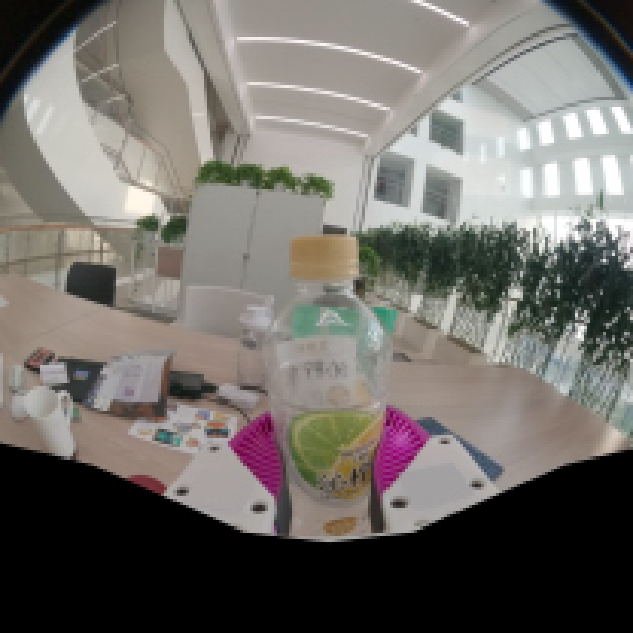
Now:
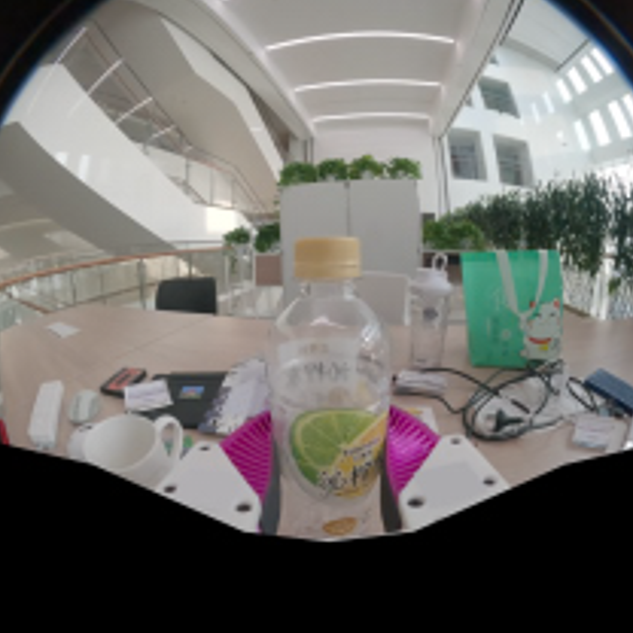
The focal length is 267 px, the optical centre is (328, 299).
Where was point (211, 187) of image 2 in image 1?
[140, 165]
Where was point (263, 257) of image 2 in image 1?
[166, 248]
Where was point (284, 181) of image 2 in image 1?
[202, 177]
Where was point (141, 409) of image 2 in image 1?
[50, 384]
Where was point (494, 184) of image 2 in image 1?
[414, 212]
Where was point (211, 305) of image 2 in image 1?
[108, 294]
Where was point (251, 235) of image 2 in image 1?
[160, 225]
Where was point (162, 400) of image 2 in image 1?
[63, 379]
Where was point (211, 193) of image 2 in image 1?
[138, 171]
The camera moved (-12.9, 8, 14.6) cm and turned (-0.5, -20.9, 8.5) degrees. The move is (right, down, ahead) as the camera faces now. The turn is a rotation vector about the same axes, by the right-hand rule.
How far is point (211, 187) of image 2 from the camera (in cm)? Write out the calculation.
Same point in image 1: (140, 165)
Lens distortion: too large to triangulate
Depth by eye ≈ 475.9 cm
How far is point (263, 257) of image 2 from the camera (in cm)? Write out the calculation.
Same point in image 1: (166, 248)
Lens distortion: too large to triangulate
Depth by eye ≈ 318.6 cm
